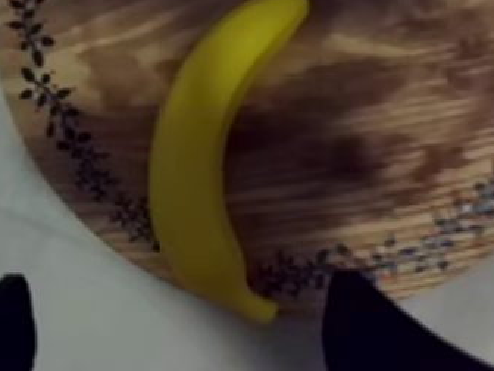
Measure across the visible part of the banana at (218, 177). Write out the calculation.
True size ~ 12.8 cm
Edges: (206, 298), (237, 8)
Apparent size = sqrt((237 - 206)**2 + (298 - 8)**2) = 292 px
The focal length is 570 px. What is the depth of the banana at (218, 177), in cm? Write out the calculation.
Distance from the camera = focal length * true size / apparent size = 570 * 12.8 / 292 = 25.0 cm
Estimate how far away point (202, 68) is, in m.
0.234
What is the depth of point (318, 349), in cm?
28.0
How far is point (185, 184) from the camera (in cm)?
24.1
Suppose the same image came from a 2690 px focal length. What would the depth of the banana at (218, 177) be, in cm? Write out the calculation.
Distance from the camera = focal length * true size / apparent size = 2690 * 12.8 / 292 = 117.9 cm
